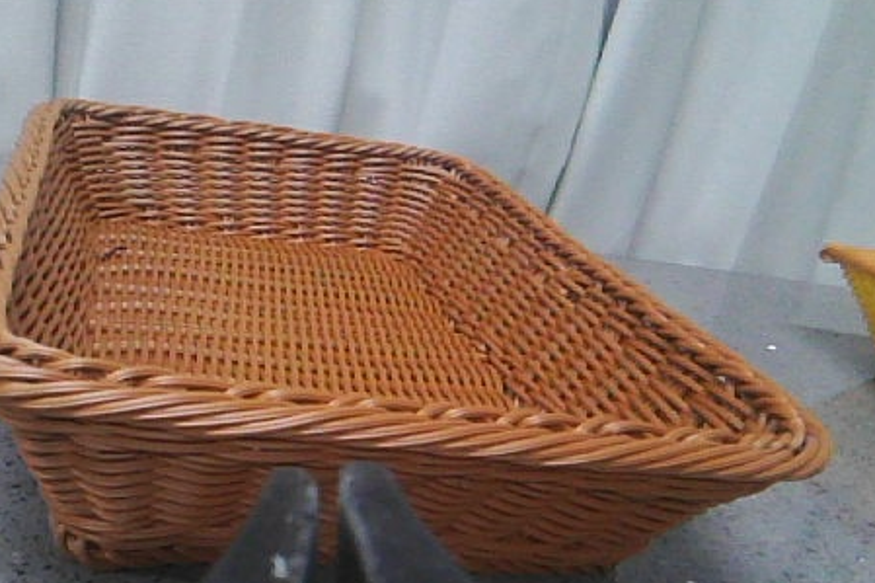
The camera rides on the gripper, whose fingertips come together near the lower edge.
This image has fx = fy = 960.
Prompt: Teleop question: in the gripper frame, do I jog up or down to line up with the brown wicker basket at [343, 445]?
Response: down

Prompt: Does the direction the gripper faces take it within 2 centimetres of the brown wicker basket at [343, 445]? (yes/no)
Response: no

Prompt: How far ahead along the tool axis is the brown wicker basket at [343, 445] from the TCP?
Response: 101 millimetres

